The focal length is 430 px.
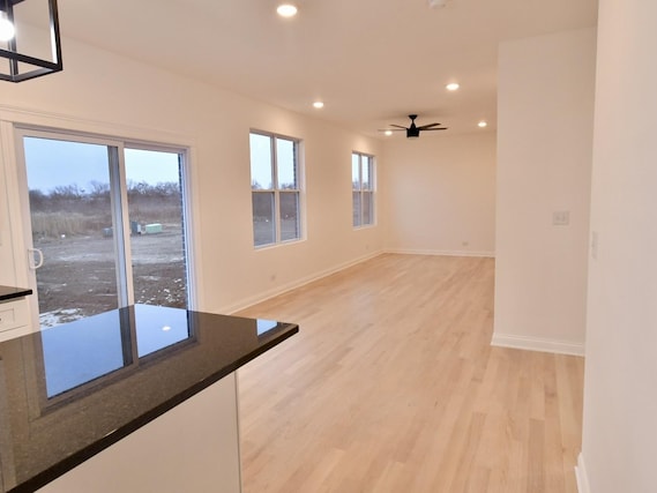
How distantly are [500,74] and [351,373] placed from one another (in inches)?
107

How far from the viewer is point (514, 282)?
3.73 m

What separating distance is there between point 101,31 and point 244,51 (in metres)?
1.09

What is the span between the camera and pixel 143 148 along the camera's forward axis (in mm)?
3973

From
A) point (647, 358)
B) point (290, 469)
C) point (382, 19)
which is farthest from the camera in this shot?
point (382, 19)

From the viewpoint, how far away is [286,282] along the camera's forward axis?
6181 mm

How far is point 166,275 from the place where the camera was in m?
4.30

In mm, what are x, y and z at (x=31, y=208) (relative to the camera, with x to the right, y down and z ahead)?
(-2153, -277, 3061)

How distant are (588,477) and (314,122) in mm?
5928

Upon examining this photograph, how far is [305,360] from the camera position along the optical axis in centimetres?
352

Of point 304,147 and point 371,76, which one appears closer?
point 371,76

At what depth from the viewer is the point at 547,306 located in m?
3.64

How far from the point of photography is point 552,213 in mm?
3517

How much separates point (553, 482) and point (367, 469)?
86cm

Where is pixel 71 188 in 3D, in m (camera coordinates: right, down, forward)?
(-2.03, -0.45, 3.33)

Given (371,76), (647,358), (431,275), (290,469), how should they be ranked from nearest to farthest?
(647,358) → (290,469) → (371,76) → (431,275)

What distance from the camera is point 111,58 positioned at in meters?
3.52

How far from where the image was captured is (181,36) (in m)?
3.25

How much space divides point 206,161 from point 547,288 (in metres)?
3.56

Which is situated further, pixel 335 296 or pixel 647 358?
pixel 335 296

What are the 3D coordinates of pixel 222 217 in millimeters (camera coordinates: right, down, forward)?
(-1214, -330, 4849)

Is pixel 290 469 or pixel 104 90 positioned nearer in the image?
pixel 290 469

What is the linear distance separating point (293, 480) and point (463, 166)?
811cm
